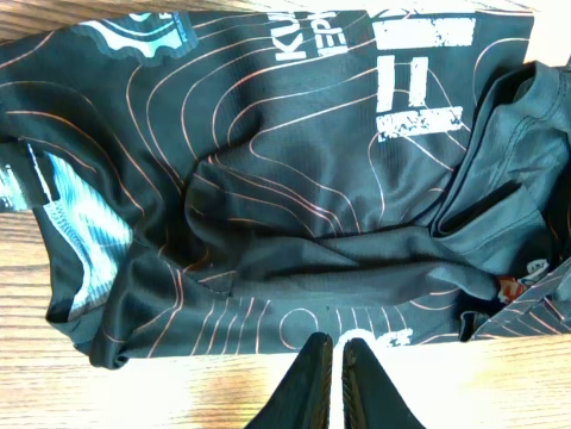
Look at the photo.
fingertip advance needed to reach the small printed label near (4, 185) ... 8 cm
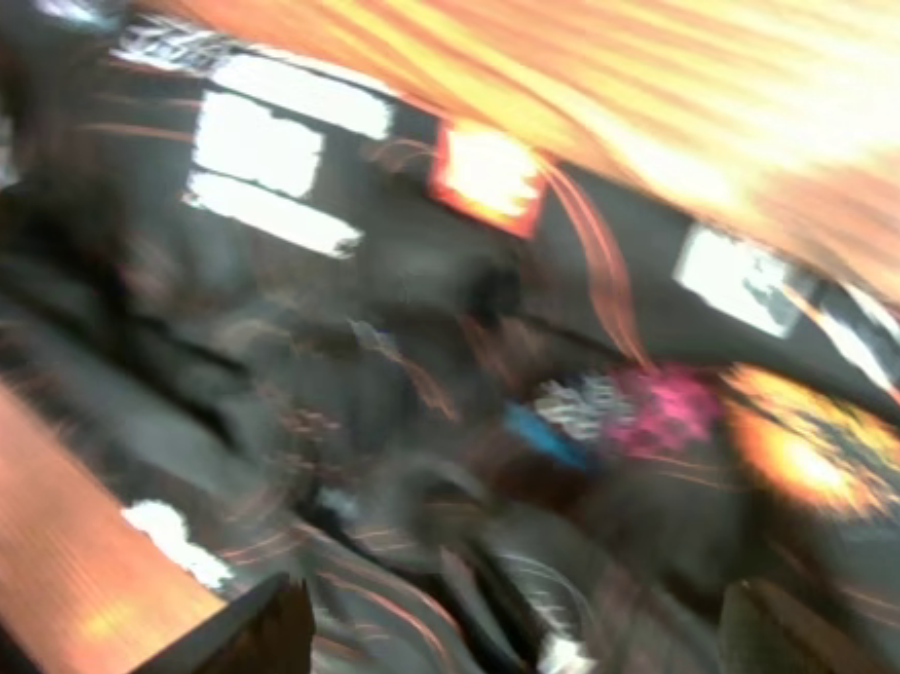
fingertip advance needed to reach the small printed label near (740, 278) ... 9 cm
